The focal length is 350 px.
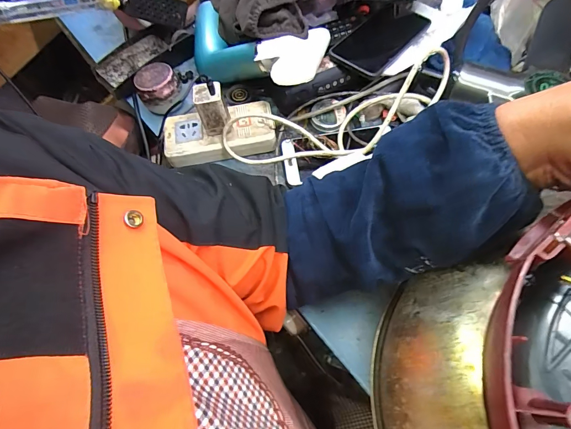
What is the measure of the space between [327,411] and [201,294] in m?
0.48

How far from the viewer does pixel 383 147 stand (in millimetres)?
257

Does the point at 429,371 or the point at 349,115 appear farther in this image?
the point at 349,115

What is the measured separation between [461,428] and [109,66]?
63.4cm

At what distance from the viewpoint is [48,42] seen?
35.65 inches

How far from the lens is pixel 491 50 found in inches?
19.25

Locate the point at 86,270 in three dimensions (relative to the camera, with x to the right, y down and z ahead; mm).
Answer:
(-102, 29, 178)

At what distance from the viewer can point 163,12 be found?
0.51m

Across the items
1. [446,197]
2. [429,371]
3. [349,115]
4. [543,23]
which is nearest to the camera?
[446,197]

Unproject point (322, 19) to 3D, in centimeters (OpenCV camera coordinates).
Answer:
(5.9, -31.1, 55.0)

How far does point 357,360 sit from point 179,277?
0.22 m

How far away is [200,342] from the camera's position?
0.740ft

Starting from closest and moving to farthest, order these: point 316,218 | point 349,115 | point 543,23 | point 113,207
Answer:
point 113,207
point 316,218
point 349,115
point 543,23

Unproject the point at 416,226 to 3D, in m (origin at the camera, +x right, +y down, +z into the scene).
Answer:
(0.094, 0.009, 0.248)

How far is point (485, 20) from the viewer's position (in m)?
0.49

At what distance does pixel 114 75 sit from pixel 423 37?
19.13 inches

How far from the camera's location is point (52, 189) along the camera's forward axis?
0.562 feet

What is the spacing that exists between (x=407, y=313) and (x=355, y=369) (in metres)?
0.11

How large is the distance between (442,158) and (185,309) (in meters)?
0.19

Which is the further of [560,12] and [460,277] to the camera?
[560,12]

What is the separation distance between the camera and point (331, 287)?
313mm

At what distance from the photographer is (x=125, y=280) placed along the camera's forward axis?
18.5 cm

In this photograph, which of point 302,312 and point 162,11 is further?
point 162,11
